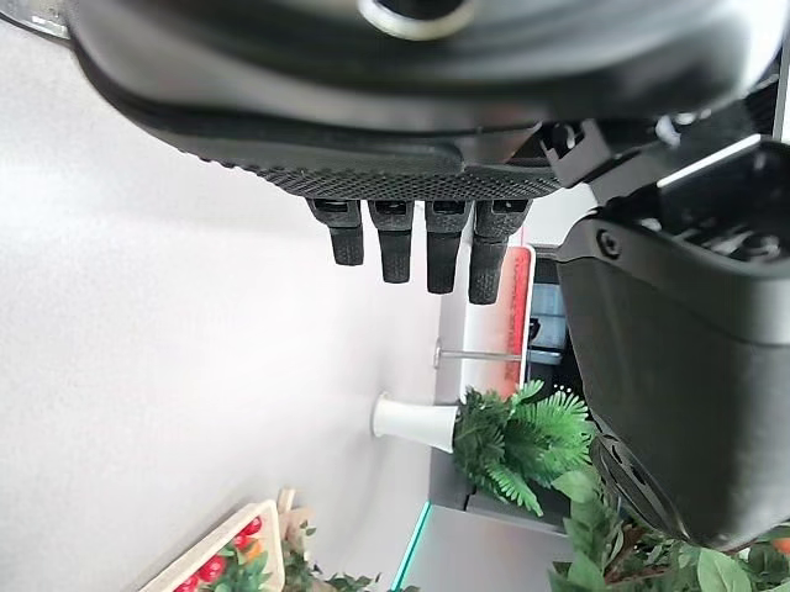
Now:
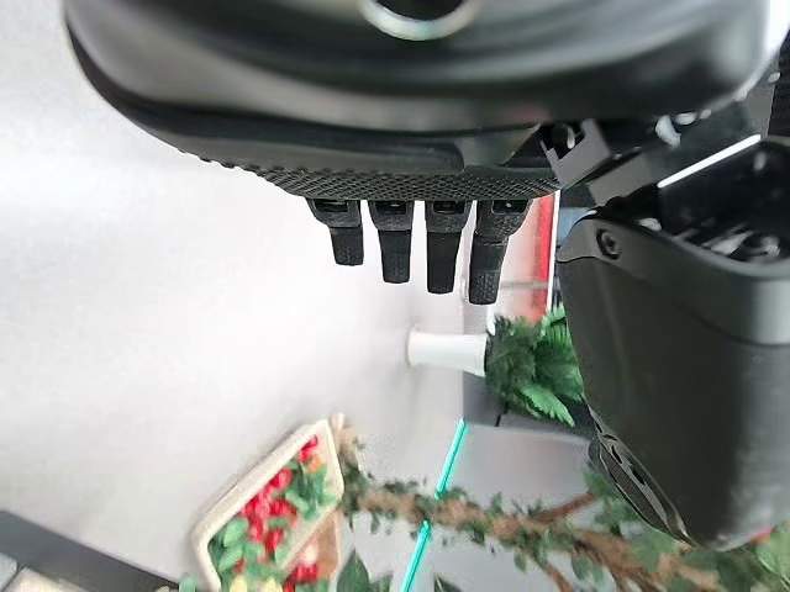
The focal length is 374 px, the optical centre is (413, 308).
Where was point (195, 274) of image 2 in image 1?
[153, 331]
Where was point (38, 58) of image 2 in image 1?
[28, 110]
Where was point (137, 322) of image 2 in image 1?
[77, 379]
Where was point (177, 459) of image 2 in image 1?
[93, 539]
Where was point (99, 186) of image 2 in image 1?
[65, 236]
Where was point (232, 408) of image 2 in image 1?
[168, 481]
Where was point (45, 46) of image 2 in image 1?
[37, 100]
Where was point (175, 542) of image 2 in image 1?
out of view
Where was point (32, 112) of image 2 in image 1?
[10, 160]
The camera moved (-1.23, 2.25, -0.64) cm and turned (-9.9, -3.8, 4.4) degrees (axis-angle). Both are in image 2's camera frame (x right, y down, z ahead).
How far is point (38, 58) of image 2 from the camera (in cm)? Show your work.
Same point in image 1: (28, 110)
Lens distortion: too large to triangulate
Depth by eye ~ 53.7 cm
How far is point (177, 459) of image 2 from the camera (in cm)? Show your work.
Same point in image 1: (93, 539)
Lens distortion: small
With the camera's turn undone = (93, 539) rotated by (9.9, 3.8, -4.4) degrees = (172, 468)
Shift in y = 468 - 459 = 9 px, too small to triangulate
Depth by eye ~ 77.8 cm
